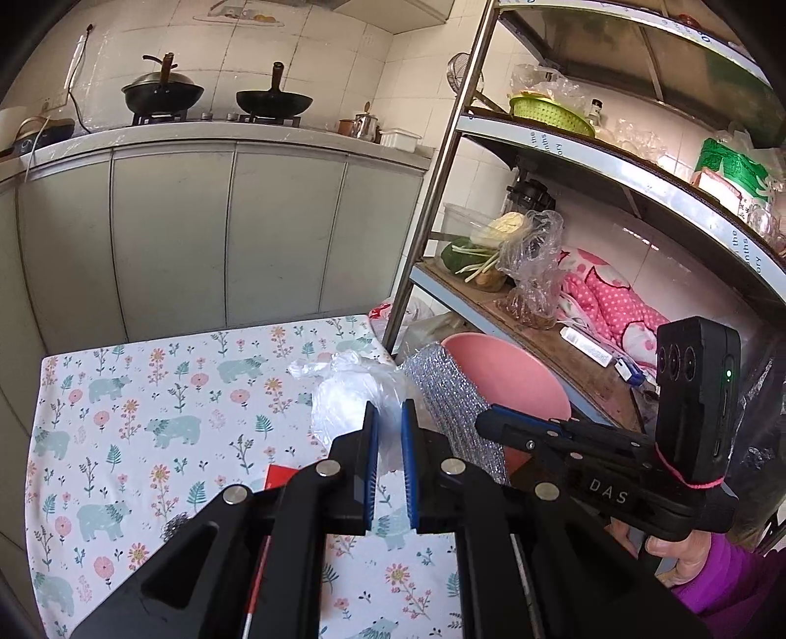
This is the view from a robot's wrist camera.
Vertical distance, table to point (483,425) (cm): 14
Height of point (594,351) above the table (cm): 6
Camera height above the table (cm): 26
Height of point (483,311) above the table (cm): 3
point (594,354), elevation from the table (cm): 6
